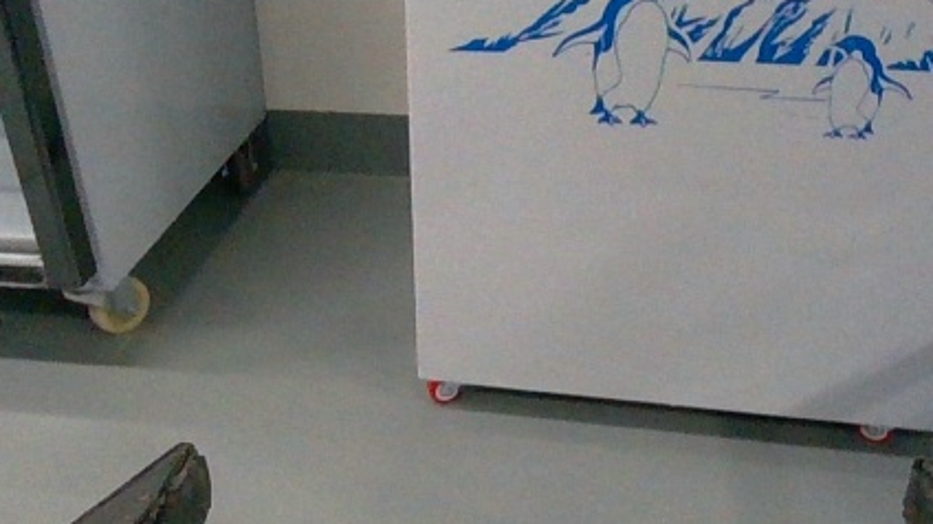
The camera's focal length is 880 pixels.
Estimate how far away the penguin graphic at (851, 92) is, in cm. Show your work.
Real span ≈ 5.9 cm
Opposite edges: (826, 58), (872, 119)
Span in pixels = √((872 − 826)² + (119 − 58)²) = 76 px
Depth = focal length × real span ÷ span in pixels = 880 × 5.9 ÷ 76 = 68.3 cm
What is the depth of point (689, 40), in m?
0.65
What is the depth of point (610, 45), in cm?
65.9
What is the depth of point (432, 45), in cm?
68.0
